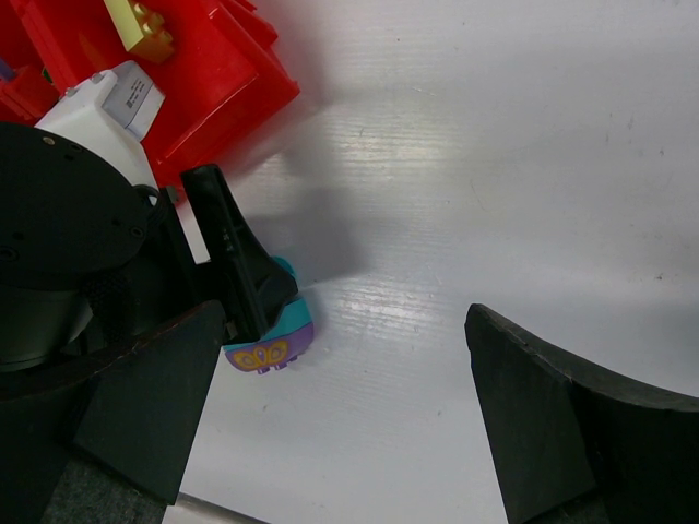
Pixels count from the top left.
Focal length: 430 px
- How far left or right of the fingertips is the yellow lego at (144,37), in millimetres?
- Left 150 mm.
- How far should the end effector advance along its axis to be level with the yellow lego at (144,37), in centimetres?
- 23.5 cm.
